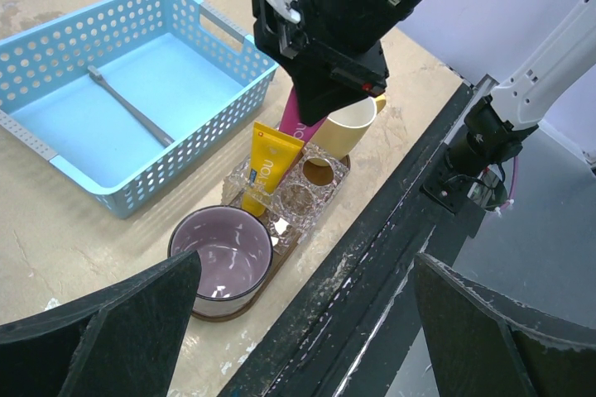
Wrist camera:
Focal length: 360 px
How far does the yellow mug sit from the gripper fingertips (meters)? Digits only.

0.285

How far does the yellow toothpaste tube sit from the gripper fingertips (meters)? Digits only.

0.192

